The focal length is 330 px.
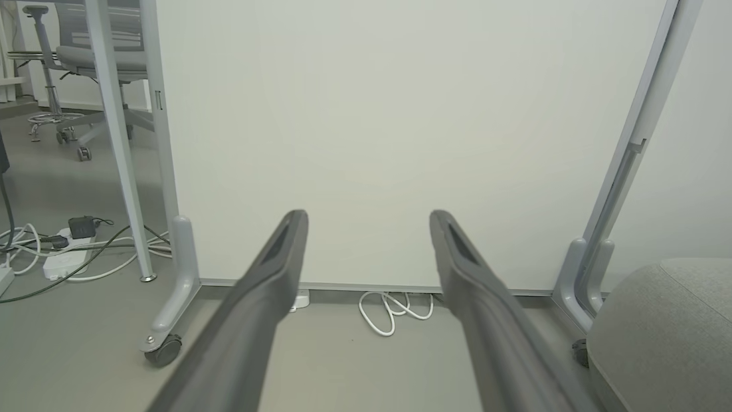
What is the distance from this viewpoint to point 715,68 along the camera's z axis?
2.040 feet

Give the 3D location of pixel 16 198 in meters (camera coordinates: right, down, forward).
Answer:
(-1.397, -0.030, 1.290)

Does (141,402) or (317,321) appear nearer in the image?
(141,402)

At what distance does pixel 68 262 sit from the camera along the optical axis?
0.91 meters

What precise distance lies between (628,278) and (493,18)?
54.4cm

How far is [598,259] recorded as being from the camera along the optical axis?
816 millimetres

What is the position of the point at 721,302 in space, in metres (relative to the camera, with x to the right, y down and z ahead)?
(0.505, 0.139, 0.421)

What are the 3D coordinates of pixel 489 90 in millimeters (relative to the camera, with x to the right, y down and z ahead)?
(251, -233, 639)

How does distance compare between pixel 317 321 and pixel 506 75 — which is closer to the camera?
pixel 506 75

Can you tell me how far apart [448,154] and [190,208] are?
57.6 cm

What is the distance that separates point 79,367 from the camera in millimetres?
647

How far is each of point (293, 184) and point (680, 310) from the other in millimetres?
706

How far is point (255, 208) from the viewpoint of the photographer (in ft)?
2.41

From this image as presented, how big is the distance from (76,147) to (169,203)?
69.48 inches

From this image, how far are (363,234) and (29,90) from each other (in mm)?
3607

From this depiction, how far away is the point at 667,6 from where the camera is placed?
0.58 m

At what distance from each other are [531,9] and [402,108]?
0.980 ft

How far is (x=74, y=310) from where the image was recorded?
779 millimetres

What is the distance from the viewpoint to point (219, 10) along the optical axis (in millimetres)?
571

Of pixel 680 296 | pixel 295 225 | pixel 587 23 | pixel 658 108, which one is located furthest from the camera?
pixel 658 108

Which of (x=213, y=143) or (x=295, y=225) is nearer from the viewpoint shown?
(x=295, y=225)

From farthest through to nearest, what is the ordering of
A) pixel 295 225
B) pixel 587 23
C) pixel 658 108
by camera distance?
pixel 658 108 → pixel 587 23 → pixel 295 225

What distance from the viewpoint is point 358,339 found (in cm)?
76.8
